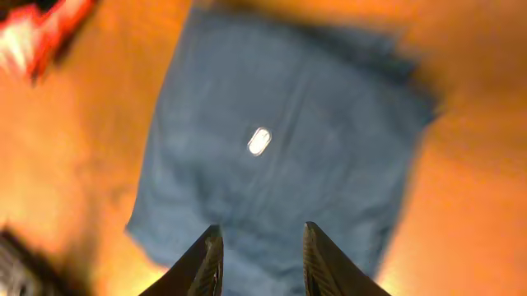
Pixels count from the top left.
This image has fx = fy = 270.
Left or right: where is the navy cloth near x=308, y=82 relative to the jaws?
right
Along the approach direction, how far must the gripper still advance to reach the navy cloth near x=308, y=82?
19.1 cm
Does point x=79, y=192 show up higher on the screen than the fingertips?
yes
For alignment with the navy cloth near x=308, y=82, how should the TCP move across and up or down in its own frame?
4.5 cm to the right; 2.0 cm up
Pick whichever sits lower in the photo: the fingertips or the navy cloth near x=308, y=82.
the fingertips
